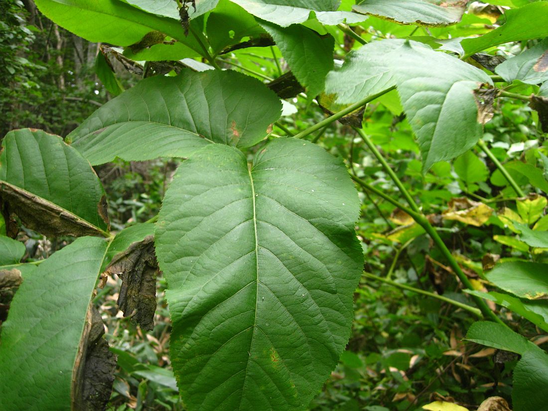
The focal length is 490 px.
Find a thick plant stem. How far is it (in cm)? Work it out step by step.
Location: (431, 234)
Edge pixels: (359, 130), (503, 324)
Span in the image = sqrt((503 - 359)**2 + (324 - 130)**2) = 242 px
Real span ~ 20.1 cm
Depth = focal length * real span / span in the image = 490 * 20.1 / 242 = 40.7 cm
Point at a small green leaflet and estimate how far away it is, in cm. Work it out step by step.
Location: (179, 117)
Edge pixels: (67, 137), (278, 99)
Span in the image = sqrt((278 - 67)**2 + (137 - 99)**2) = 214 px
Real span ~ 14.4 cm
Depth = focal length * real span / span in the image = 490 * 14.4 / 214 = 33.0 cm
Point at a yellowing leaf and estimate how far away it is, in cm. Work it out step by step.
Location: (468, 211)
Edge pixels: (447, 208), (490, 214)
Span in the image = sqrt((490 - 447)**2 + (214 - 208)**2) = 43 px
Real span ~ 4.5 cm
Depth = focal length * real span / span in the image = 490 * 4.5 / 43 = 51.3 cm
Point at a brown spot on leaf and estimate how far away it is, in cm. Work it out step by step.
Location: (137, 281)
Edge pixels: (135, 243), (143, 329)
Span in the image = sqrt((143 - 135)**2 + (329 - 243)**2) = 86 px
Real span ~ 5.0 cm
Depth = focal length * real span / span in the image = 490 * 5.0 / 86 = 28.5 cm
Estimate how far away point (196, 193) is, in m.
0.267
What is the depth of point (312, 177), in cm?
28.3
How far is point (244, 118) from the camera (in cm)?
32.4
